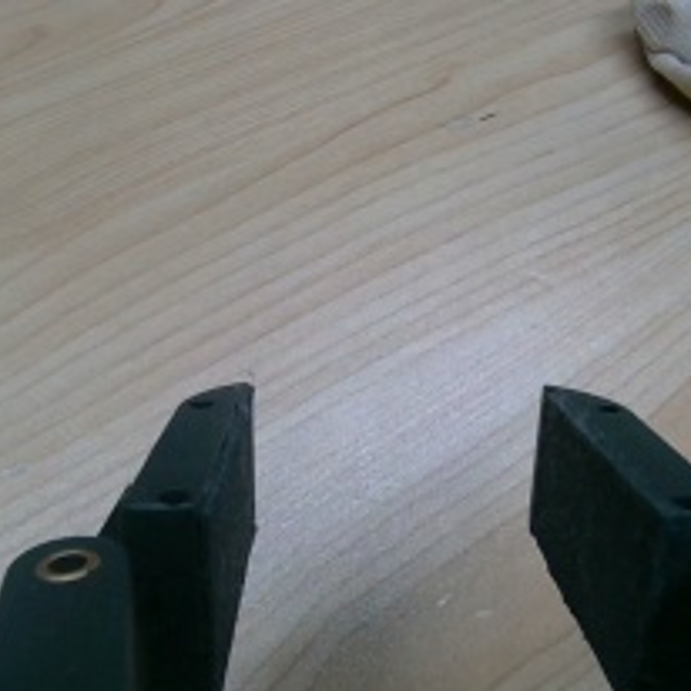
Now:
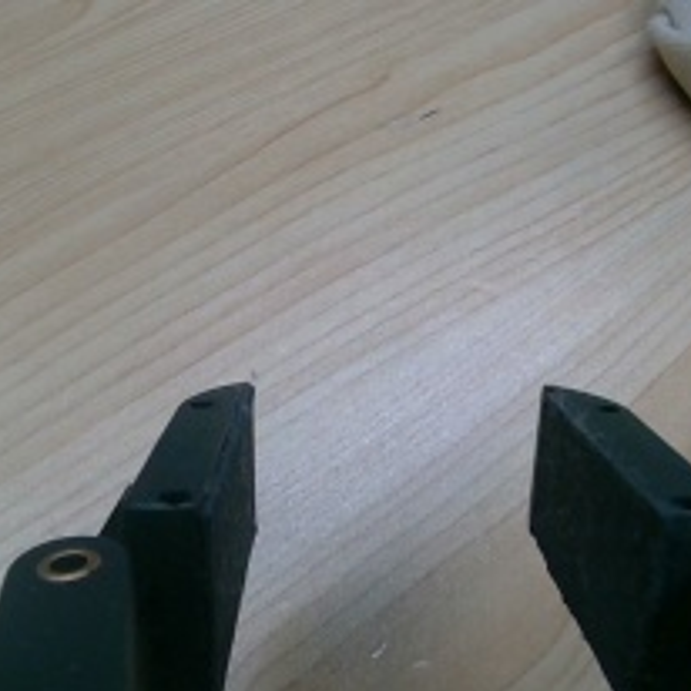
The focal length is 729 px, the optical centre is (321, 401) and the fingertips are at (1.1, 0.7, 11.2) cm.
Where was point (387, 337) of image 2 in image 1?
[450, 318]
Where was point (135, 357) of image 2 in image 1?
[213, 324]
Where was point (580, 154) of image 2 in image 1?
[631, 160]
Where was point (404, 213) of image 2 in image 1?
[465, 206]
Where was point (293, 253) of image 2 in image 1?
[360, 237]
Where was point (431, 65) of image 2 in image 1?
[489, 71]
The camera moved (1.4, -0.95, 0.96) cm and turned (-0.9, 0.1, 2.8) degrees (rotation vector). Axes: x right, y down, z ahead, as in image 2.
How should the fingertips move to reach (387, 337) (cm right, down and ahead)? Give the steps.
In image 1: (450, 318)
Lens distortion: small
Without the rotation = (450, 318) rotated by (0.9, -0.1, -2.8) degrees = (444, 300)
Shift in x = 444 - 387 = 57 px
Pixels from centre = 444 - 321 = 123 px
Depth = (focal length · move right - pixels from centre · move ahead) / shift = (729 · 1.4 - 123 · 0.96) / 57 = (1020.6 - 118.08) / 57 = 902.52 / 57 = 15.8 cm
Right of the camera = (x - centre x) · depth / focal length = (387 - 321) · 15.8 / 729 = 1.4 cm
Down from the camera = (y - centre y) · depth / focal length = (337 - 401) · 15.8 / 729 = -1.4 cm
From the fingertips = (right, down, depth) - fingertips = (1.4, -1.4, 15.8) - (1.1, 0.7, 11.2) = (0.3, -2.1, 4.6) cm
Between the fingers? no
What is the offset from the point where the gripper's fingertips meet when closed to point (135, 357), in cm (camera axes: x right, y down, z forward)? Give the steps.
In image 1: (213, 324)
Lens distortion: small
Without the rotation = (213, 324) rotated by (0.9, -0.1, -2.8) degrees = (208, 318)
Shift in x = 208 - 135 = 73 px
Pixels from centre = 208 - 321 = -113 px
Depth = (focal length · move right - pixels from centre · move ahead) / shift = (729 · 1.4 - (-113) · 0.96) / 73 = (1020.6 - (-108.48)) / 73 = 1129.08 / 73 = 15.5 cm
Right of the camera = (x - centre x) · depth / focal length = (135 - 321) · 15.5 / 729 = -4.0 cm
Down from the camera = (y - centre y) · depth / focal length = (357 - 401) · 15.5 / 729 = -0.9 cm
From the fingertips = (right, down, depth) - fingertips = (-4.0, -0.9, 15.5) - (1.1, 0.7, 11.2) = (-5.1, -1.6, 4.3) cm
Between the fingers? no
